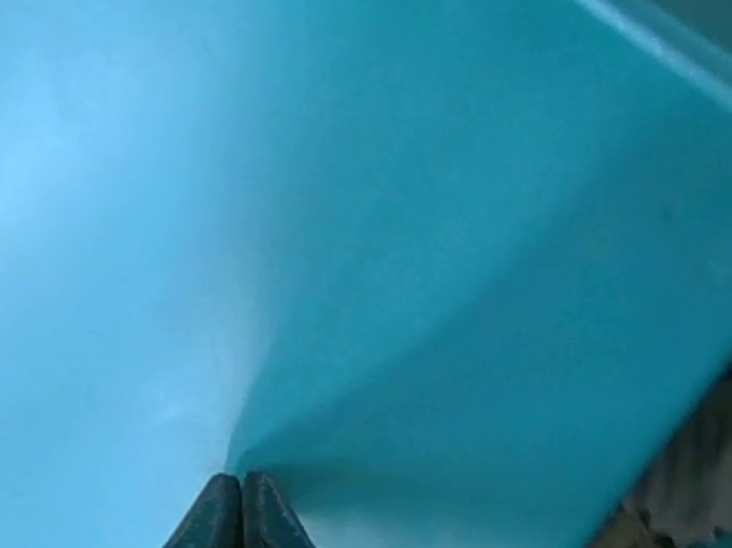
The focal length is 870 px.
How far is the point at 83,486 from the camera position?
0.149 meters

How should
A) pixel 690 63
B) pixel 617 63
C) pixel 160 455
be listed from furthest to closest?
pixel 160 455
pixel 617 63
pixel 690 63

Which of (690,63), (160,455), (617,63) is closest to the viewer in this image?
(690,63)

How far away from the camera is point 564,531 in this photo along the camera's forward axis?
0.140 meters

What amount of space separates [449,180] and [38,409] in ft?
0.262

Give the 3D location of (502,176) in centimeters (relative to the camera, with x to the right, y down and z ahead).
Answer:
(1.9, -1.3, 12.7)

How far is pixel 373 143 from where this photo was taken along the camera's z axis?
0.128 meters

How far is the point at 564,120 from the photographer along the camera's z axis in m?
0.124

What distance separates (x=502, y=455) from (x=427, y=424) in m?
0.013

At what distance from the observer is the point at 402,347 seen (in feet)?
0.441

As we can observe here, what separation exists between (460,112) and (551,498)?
6.1 cm

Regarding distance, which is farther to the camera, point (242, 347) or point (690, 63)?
point (242, 347)

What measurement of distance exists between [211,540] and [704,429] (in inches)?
3.53

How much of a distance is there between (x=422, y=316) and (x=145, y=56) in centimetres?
5.6

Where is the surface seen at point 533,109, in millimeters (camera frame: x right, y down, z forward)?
(22, -22, 124)

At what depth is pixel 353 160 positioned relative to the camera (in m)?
0.128

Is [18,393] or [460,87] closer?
[460,87]

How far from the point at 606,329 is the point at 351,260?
3.8 cm

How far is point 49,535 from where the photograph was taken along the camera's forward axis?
0.152 metres

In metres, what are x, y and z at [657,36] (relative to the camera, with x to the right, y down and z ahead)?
(0.031, -0.025, 0.102)

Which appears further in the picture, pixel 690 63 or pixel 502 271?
pixel 502 271

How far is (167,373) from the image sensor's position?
141mm

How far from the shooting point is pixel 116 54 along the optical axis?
12.8 cm
